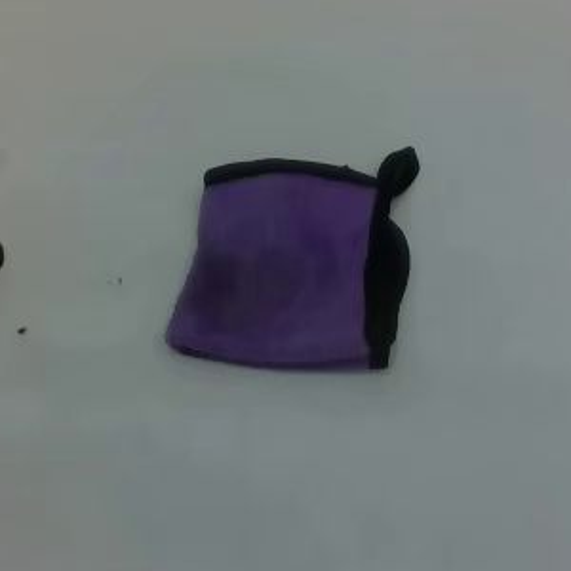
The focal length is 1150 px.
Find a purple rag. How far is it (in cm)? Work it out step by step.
Location: (295, 286)
Edge pixels: (198, 244), (408, 265)
Size in the image = √((408 − 198)² + (265 − 244)²) = 211 px
Actual size ≈ 10.9 cm
Depth = focal length × actual size ÷ size in the image = 1150 × 10.9 ÷ 211 = 59.4 cm
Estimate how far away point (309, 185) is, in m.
0.611
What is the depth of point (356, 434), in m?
0.546
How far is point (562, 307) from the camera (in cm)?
57.4
